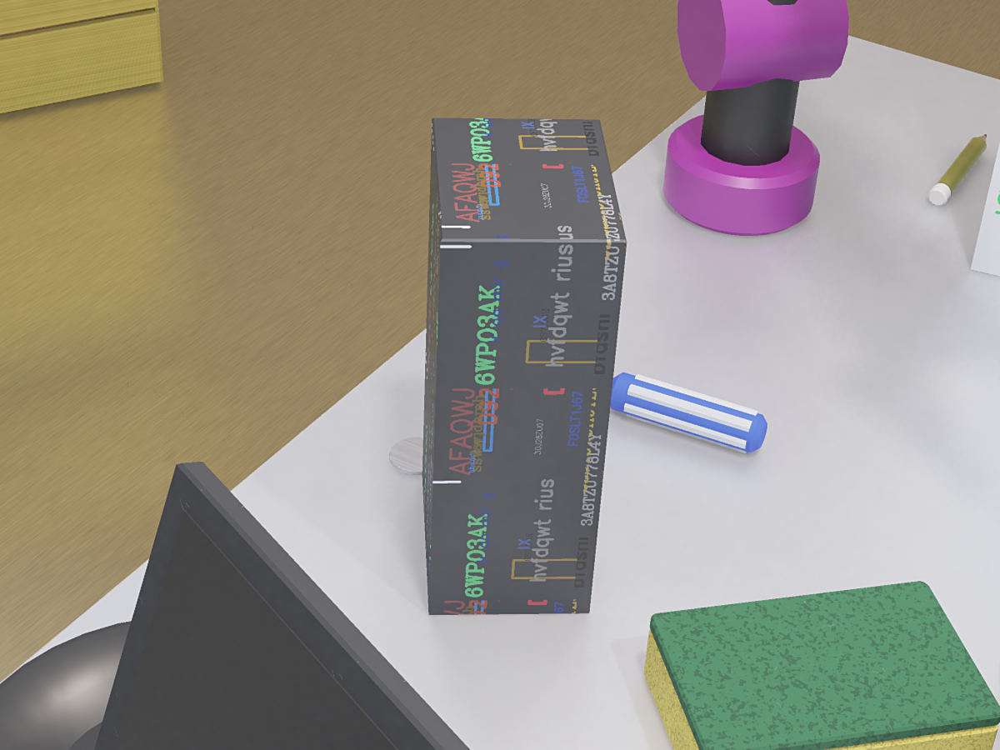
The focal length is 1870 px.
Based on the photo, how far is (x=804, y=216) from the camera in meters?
0.998

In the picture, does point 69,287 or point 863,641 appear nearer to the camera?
point 863,641

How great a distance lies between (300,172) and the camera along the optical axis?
264.7 cm

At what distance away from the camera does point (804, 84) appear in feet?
3.721

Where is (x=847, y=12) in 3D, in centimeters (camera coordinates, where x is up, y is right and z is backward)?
(18.2, 17.4, -93.7)

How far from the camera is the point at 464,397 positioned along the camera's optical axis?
0.681 m

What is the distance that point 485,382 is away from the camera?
0.678 metres

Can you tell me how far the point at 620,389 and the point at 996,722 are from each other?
9.60 inches

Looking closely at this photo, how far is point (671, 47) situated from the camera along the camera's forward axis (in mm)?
3020

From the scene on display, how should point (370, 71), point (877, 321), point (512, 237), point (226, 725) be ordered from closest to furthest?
point (226, 725), point (512, 237), point (877, 321), point (370, 71)

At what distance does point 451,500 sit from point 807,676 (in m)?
0.147

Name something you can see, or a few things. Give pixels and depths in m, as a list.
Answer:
- screwdriver (688,412): 0.836 m

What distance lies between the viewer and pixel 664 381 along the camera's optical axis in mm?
881

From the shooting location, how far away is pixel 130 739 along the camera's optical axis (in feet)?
1.616

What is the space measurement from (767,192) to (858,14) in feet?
7.520

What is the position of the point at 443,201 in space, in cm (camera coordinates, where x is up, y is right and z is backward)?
(6.1, -2.0, -66.1)

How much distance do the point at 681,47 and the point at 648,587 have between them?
1.099 ft

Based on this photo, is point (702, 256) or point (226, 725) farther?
point (702, 256)
